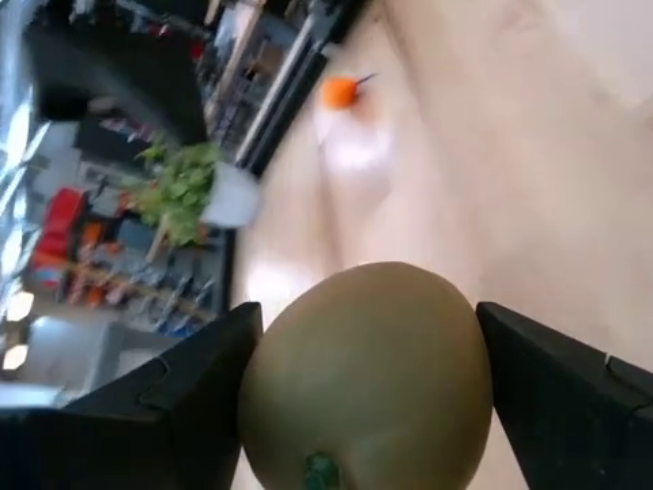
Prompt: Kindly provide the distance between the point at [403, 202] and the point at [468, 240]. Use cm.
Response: 7 centimeters.

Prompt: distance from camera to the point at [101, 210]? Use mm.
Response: 2878 millimeters.

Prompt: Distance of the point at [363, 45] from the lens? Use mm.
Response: 442 millimeters.

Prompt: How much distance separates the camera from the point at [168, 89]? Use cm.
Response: 16 centimeters.

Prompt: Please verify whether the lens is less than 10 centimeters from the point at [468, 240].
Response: No.

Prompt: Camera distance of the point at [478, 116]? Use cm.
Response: 26 centimeters.

